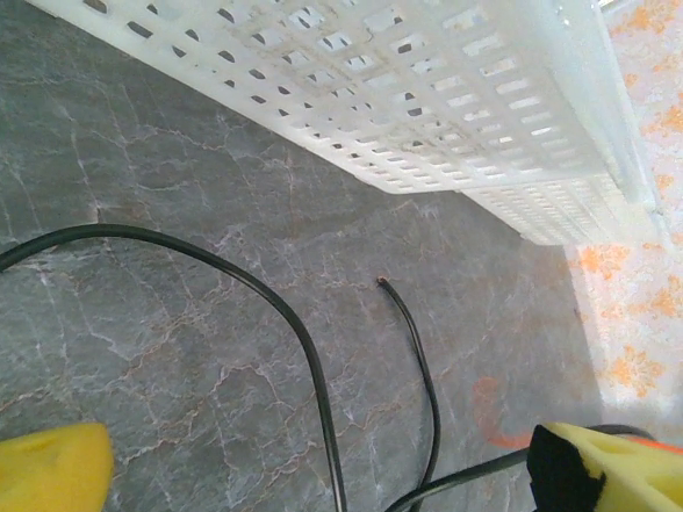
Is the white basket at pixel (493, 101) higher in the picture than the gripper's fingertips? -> Yes
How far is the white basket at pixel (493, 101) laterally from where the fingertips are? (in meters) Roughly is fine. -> Right 0.05 m
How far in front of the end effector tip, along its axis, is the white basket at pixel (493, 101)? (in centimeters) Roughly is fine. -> About 6 cm
